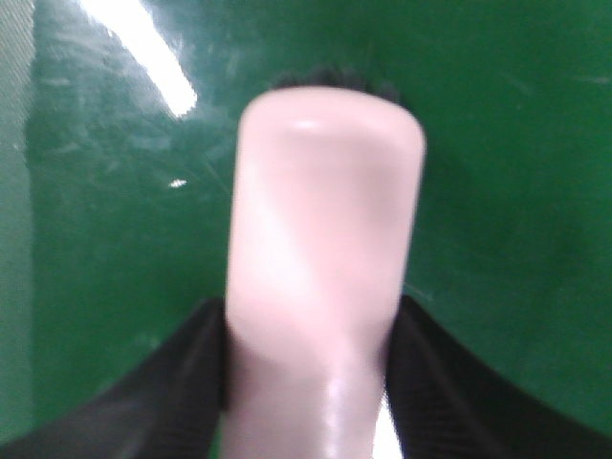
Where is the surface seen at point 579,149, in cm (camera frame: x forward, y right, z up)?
(15.5, 8.9, 2.1)

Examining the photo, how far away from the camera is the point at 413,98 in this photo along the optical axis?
0.151m

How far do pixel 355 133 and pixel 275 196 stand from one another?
21 mm

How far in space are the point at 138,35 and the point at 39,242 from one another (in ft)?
0.253

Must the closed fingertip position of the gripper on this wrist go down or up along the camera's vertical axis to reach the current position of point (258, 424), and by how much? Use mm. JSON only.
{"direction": "down", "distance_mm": 18}

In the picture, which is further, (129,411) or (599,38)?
(599,38)

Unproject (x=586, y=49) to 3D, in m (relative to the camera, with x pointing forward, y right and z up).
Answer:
(0.147, 0.087, 0.051)

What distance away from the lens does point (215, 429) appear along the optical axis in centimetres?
7.5

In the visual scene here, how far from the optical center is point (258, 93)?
0.492 ft

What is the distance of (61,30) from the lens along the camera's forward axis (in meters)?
0.144

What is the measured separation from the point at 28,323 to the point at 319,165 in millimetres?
135

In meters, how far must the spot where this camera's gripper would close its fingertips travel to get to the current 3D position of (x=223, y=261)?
0.055

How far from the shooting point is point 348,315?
0.103 meters

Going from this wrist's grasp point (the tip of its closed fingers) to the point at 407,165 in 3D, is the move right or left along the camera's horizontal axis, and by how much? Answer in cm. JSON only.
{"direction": "right", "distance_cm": 2.1}

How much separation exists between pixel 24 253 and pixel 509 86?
0.556 feet

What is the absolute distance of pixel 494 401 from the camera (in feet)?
0.240

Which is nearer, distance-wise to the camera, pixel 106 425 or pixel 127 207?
pixel 106 425

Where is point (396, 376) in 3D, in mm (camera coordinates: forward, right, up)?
(83, 16, -28)

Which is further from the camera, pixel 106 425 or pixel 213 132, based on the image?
pixel 213 132

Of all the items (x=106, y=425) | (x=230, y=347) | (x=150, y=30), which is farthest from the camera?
(x=150, y=30)

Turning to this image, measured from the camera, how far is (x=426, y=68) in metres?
0.149

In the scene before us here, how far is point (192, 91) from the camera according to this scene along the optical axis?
14.9 centimetres

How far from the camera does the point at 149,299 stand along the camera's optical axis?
0.168 m

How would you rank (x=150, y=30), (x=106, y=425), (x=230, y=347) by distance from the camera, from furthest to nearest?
(x=150, y=30) → (x=230, y=347) → (x=106, y=425)

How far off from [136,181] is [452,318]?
12.0 cm

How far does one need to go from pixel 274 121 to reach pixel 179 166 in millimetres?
68

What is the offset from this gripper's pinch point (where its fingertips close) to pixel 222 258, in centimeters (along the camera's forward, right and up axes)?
(4.4, -2.9, 1.5)
